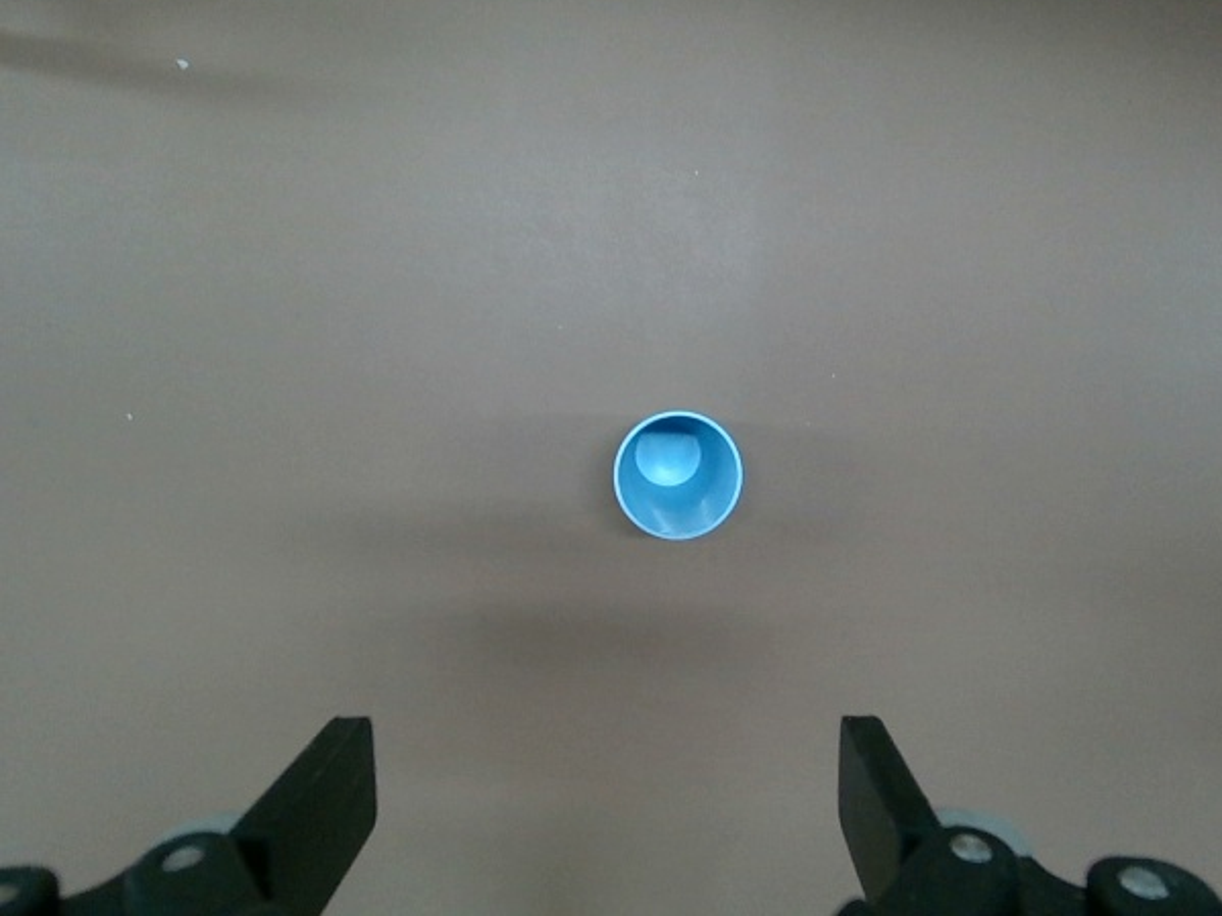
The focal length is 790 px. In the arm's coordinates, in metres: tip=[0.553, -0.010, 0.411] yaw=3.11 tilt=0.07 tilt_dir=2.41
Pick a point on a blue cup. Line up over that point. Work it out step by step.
Blue cup: at (678, 472)
Going straight down, the gripper lands at: (616, 453)
Offset right in the picture ≈ 0.045 m
Offset up in the picture ≈ -0.019 m
Picture right, in the arm's axes = (cos(yaw), sin(yaw)) = (cos(3.11), sin(3.11)) = (-1.000, 0.032)
Picture up, in the arm's axes = (-sin(yaw), cos(yaw)) = (-0.032, -1.000)
Move = offset right · picture right + offset up · picture up = 0.045 · (-1.000, 0.032) + (-0.019) · (-0.032, -1.000) = (-0.044, 0.020) m
New position = tip + move = (0.553, -0.010) + (-0.044, 0.020) = (0.509, 0.010) m
Distance to move = √((-0.044)² + 0.020²) = 0.048 m
Lined up already (within 0.02 m)? 0.048 ≥ 0.02, so no
